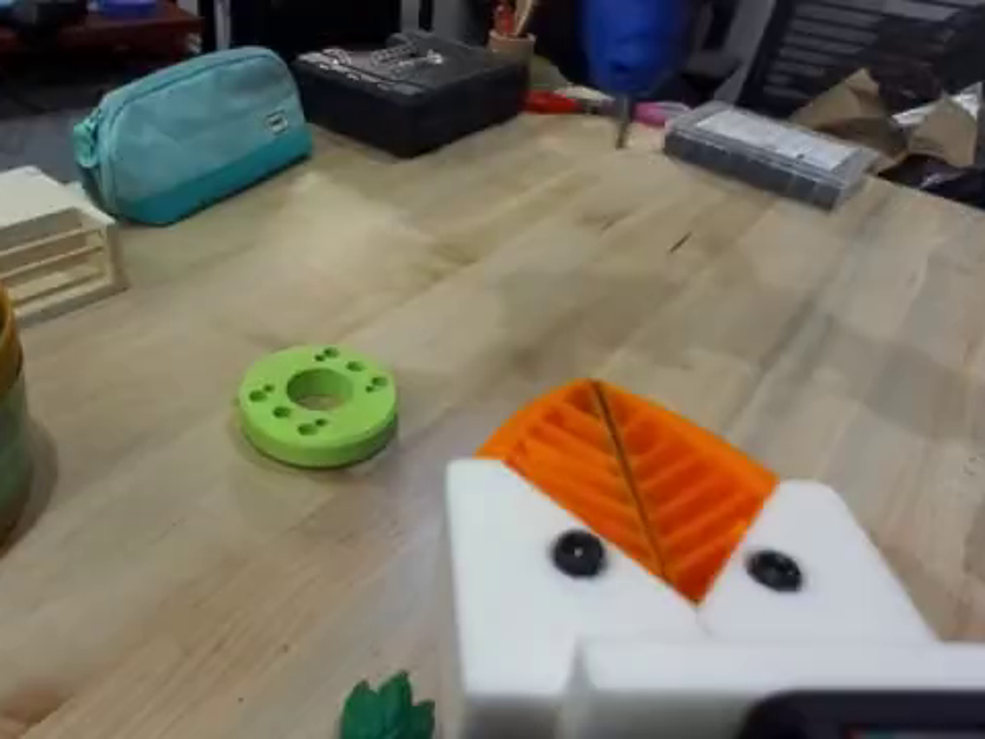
need width of the bright-green disc at column 317, row 399
No need to be exact. I'd say 84 millimetres.
